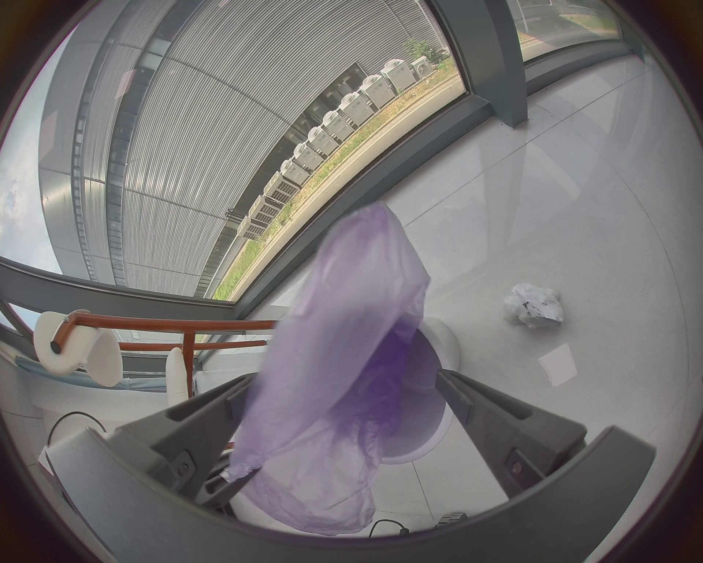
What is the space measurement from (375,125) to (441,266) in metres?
0.407

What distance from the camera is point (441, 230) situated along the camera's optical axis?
0.415 m

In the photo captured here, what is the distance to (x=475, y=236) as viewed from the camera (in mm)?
363

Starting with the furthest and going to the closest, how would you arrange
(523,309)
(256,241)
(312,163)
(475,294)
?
(256,241)
(312,163)
(475,294)
(523,309)

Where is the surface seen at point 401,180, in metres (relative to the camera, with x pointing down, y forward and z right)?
(-0.293, 0.497, 0.146)

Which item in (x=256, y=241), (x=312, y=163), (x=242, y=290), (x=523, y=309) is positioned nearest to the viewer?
(x=523, y=309)

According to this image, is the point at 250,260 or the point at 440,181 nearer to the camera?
the point at 440,181

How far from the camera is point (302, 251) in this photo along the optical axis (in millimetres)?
661

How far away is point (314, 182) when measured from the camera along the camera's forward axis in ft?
1.763

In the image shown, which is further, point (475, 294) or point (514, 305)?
point (475, 294)

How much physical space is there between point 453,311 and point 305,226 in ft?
1.801

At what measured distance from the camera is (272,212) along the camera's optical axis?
1.920 feet

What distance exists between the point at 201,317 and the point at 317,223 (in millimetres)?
782

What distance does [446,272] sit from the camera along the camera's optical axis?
0.394 metres

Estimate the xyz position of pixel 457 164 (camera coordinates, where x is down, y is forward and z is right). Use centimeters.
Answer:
(-30.4, 40.1, 27.6)

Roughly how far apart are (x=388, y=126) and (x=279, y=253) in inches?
23.30

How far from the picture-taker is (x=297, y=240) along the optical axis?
68.0 centimetres

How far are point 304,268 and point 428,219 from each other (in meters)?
0.473

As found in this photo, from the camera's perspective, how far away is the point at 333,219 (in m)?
0.582

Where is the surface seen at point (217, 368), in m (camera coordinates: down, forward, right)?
(0.724, 1.320, -1.114)

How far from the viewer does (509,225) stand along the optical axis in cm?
31.7

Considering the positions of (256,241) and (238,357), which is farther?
(238,357)

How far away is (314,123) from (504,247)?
52.2cm
